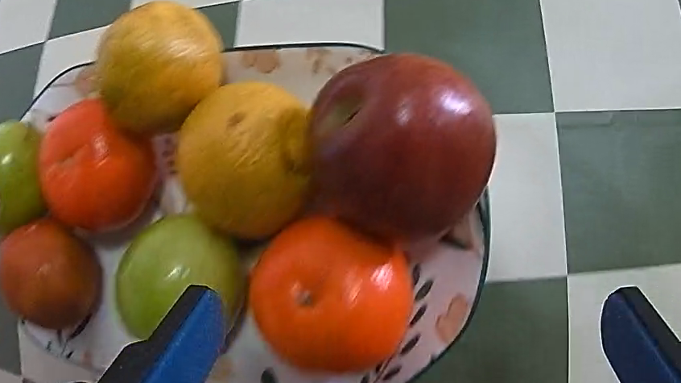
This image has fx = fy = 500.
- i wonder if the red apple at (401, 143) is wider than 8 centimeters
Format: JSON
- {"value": false}
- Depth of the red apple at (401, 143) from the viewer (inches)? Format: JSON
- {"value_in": 5.9}
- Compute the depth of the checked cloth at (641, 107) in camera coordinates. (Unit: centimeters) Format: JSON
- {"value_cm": 22.3}
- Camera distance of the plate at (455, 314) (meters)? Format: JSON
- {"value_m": 0.185}
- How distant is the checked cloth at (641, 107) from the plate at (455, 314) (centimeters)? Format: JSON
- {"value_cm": 13.3}
